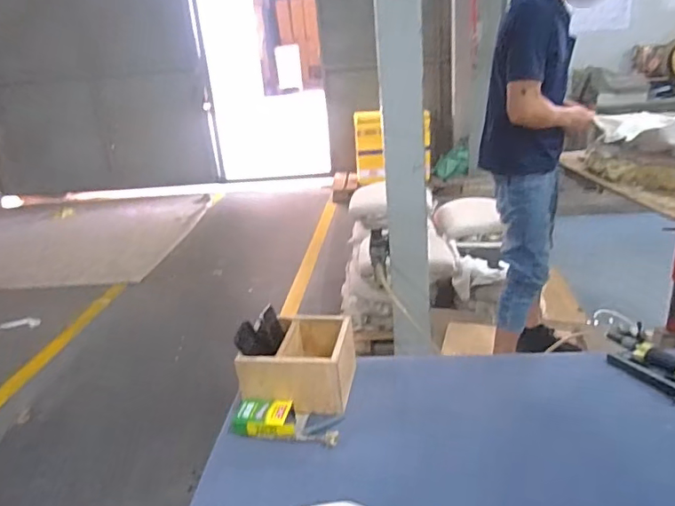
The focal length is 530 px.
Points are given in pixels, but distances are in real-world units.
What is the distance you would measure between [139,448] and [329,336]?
1.26m

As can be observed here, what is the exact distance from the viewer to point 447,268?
2746 millimetres

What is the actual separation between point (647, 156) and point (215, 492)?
140.3 cm

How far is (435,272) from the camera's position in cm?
274.7

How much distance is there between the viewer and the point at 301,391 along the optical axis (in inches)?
43.10

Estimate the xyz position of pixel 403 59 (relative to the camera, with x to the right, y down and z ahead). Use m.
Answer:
(0.191, -0.556, 1.516)

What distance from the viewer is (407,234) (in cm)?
173.1

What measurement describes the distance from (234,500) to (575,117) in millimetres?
1504

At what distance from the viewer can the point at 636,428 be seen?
99.8cm

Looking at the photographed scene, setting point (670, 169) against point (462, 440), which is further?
point (670, 169)

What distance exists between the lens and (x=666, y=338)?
5.959 feet

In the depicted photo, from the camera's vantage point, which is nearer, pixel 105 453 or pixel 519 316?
pixel 519 316

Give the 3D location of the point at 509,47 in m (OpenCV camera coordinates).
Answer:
(0.496, -0.593, 1.518)

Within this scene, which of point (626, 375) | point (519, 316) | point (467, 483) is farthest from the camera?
point (519, 316)

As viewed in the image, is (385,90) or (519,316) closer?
(385,90)

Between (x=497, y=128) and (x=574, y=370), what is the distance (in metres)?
0.83

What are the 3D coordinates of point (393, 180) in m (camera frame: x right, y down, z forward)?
(0.179, -0.232, 1.687)

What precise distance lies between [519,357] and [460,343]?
877 millimetres

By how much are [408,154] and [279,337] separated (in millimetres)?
747

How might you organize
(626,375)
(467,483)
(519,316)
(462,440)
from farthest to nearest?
(519,316), (626,375), (462,440), (467,483)

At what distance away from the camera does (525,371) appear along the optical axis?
1.18 metres

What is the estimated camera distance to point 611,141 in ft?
5.29

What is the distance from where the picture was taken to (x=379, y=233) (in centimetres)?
177.4
